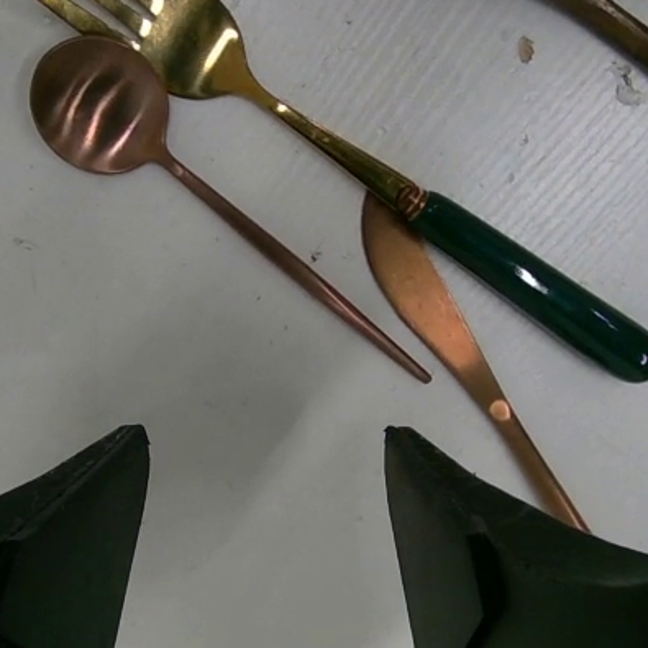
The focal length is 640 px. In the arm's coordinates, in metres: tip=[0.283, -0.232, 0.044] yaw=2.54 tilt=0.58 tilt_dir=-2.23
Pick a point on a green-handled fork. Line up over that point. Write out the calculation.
Green-handled fork: at (186, 31)
Spot straight below the gripper: (261, 393)
Offset right in the picture ≈ -0.016 m
Offset up in the picture ≈ 0.090 m
Picture right, in the arm's axes = (cos(yaw), sin(yaw)) = (cos(2.54), sin(2.54)) = (-0.824, 0.566)
Picture up, in the arm's axes = (-sin(yaw), cos(yaw)) = (-0.566, -0.824)
Move = offset right × picture right + offset up × picture up = -0.016 × (-0.824, 0.566) + 0.090 × (-0.566, -0.824) = (-0.038, -0.083) m
Goal = tip + move = (0.283, -0.232) + (-0.038, -0.083) = (0.245, -0.315) m
Length of the move = √((-0.038)² + (-0.083)²) = 0.091 m
Lined up before moving (within 0.02 m)? 0.091 ≥ 0.02, so no
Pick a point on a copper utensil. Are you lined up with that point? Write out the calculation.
Copper utensil: at (407, 278)
Spot straight below the gripper: (261, 393)
Offset right in the picture ≈ 0.040 m
Offset up in the picture ≈ 0.032 m
Picture right, in the arm's axes = (cos(yaw), sin(yaw)) = (cos(2.54), sin(2.54)) = (-0.824, 0.566)
Picture up, in the arm's axes = (-sin(yaw), cos(yaw)) = (-0.566, -0.824)
Move = offset right × picture right + offset up × picture up = 0.040 × (-0.824, 0.566) + 0.032 × (-0.566, -0.824) = (-0.051, -0.004) m
Goal = tip + move = (0.283, -0.232) + (-0.051, -0.004) = (0.232, -0.236) m
Length of the move = √((-0.051)² + (-0.004)²) = 0.051 m
Lined up (within 0.02 m)? 0.051 ≥ 0.02, so no
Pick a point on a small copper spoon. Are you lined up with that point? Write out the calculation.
Small copper spoon: at (97, 94)
Spot straight below the gripper: (261, 393)
Offset right in the picture ≈ -0.035 m
Offset up in the picture ≈ 0.076 m
Picture right, in the arm's axes = (cos(yaw), sin(yaw)) = (cos(2.54), sin(2.54)) = (-0.824, 0.566)
Picture up, in the arm's axes = (-sin(yaw), cos(yaw)) = (-0.566, -0.824)
Move = offset right × picture right + offset up × picture up = -0.035 × (-0.824, 0.566) + 0.076 × (-0.566, -0.824) = (-0.014, -0.082) m
Goal = tip + move = (0.283, -0.232) + (-0.014, -0.082) = (0.269, -0.314) m
Length of the move = √((-0.014)² + (-0.082)²) = 0.083 m
Lined up (within 0.02 m)? 0.083 ≥ 0.02, so no
